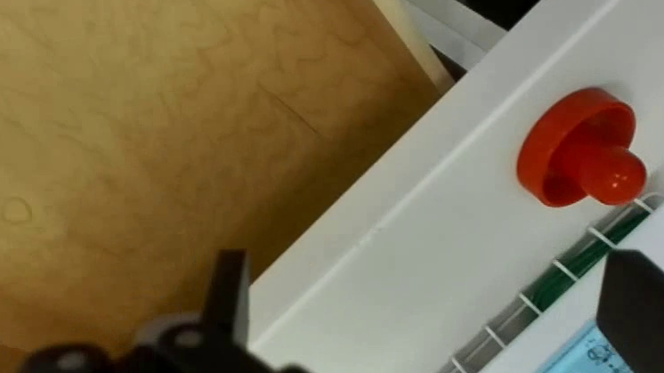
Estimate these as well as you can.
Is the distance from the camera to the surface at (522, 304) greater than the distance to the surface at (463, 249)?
Yes
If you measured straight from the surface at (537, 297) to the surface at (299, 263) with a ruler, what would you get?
About 207 millimetres
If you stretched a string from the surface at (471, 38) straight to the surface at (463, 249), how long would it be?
About 136 millimetres
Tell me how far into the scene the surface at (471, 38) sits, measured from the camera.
About 419 millimetres
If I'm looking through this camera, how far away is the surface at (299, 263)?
About 393 millimetres
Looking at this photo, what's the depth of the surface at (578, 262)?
About 495 millimetres
